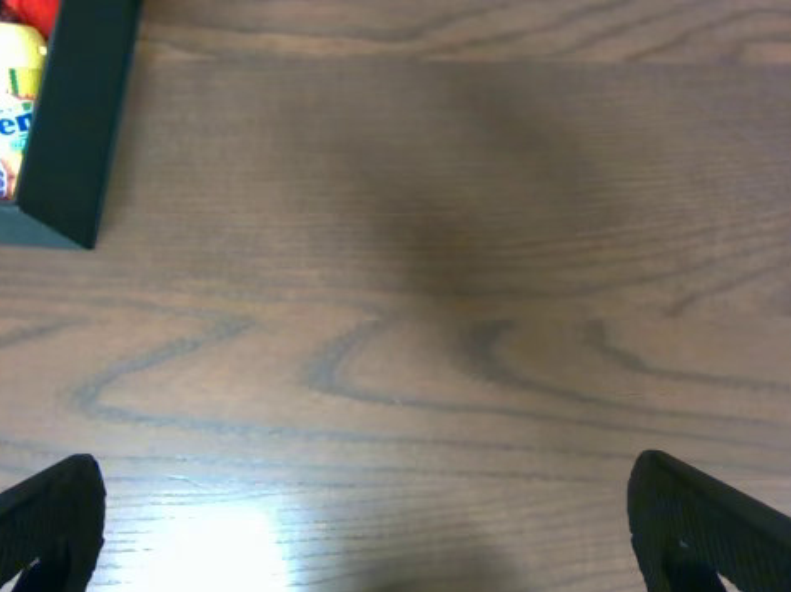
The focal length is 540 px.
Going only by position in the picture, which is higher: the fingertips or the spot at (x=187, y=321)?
The spot at (x=187, y=321).
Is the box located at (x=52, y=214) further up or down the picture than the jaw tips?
Up.
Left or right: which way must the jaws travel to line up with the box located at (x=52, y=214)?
Left.
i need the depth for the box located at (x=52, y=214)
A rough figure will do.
0.28 metres.
